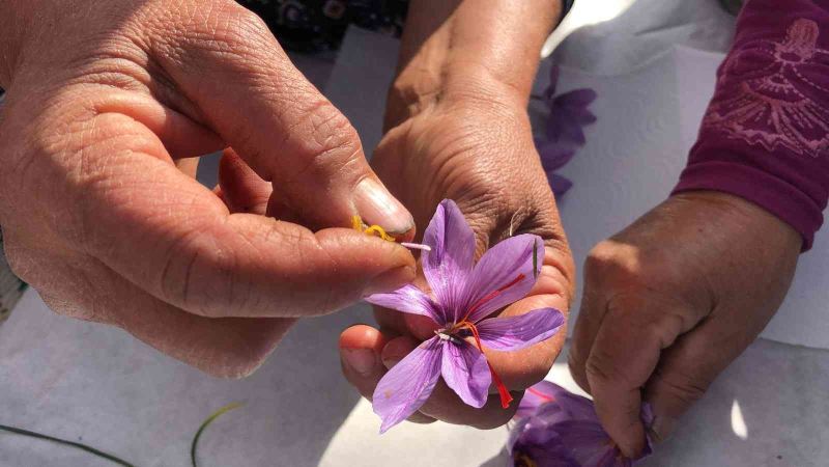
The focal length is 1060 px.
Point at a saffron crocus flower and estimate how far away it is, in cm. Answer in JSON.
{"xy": [463, 317], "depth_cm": 28.7}
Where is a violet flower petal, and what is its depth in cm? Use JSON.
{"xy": [448, 256], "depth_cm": 27.4}
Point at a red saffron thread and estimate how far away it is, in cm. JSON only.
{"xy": [491, 369], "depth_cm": 28.5}
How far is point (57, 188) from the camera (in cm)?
24.8
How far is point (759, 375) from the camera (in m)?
0.392
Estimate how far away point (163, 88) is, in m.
0.271
